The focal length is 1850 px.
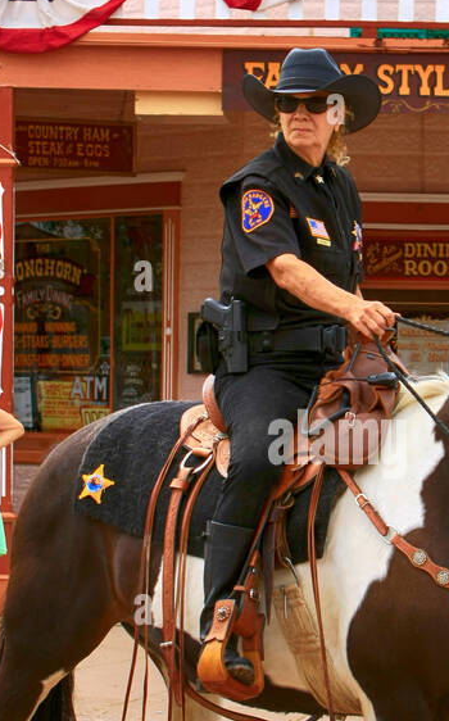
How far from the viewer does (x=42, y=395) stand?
17.9m

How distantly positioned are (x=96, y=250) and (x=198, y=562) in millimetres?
12201

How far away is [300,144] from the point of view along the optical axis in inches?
220

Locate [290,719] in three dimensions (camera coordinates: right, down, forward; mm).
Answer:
(385, 2110, 10764)

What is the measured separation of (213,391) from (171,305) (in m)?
11.3

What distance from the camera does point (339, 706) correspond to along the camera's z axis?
5403 millimetres

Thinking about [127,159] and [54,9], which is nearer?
[54,9]

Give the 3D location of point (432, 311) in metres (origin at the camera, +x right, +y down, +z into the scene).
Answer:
(1.87, -0.44, 16.58)

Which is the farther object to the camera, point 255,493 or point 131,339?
point 131,339

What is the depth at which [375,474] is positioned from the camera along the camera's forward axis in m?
5.34

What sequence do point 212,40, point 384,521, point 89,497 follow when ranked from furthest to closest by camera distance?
1. point 212,40
2. point 89,497
3. point 384,521

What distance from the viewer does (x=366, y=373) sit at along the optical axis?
544 centimetres

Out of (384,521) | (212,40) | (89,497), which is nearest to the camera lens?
(384,521)

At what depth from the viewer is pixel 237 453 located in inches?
213

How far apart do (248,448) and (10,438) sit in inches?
255

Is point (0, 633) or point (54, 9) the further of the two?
point (54, 9)

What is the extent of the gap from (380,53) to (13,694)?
9.23 meters

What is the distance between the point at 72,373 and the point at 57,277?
0.96m

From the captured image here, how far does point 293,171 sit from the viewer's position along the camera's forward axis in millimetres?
5621

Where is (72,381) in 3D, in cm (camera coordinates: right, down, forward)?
(-144, 21, 1775)

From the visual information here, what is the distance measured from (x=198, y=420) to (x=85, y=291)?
1193 cm

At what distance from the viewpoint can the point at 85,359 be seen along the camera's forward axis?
698 inches

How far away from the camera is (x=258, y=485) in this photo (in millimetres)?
5375
